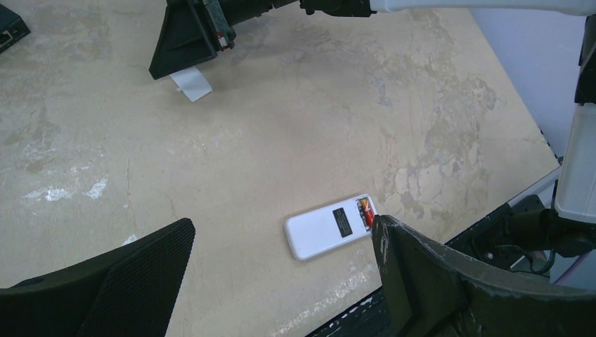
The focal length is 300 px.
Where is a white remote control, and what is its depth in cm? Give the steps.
Location: (327, 229)
Endpoints: (325, 206), (339, 246)
Size in the image = sqrt((339 - 325)^2 + (246 - 206)^2) = 42 px
Physical size ≈ 5.3 cm
Distance = focal length * physical size / size in the image = 300 * 5.3 / 42 = 37.9 cm
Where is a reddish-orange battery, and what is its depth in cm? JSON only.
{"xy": [365, 211], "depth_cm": 41.6}
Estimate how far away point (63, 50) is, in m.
0.354
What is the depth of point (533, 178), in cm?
58.2
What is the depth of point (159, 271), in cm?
11.2
